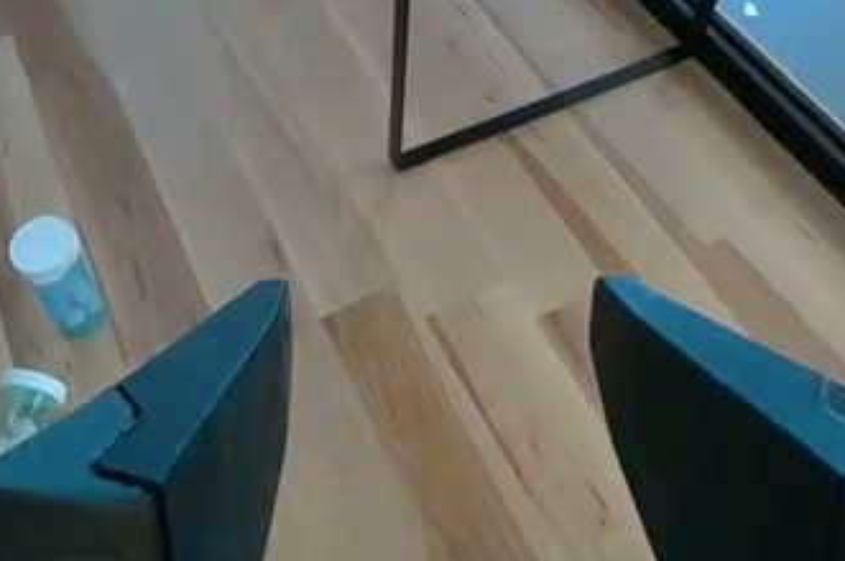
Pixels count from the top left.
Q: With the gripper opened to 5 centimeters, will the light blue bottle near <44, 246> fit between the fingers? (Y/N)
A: Y
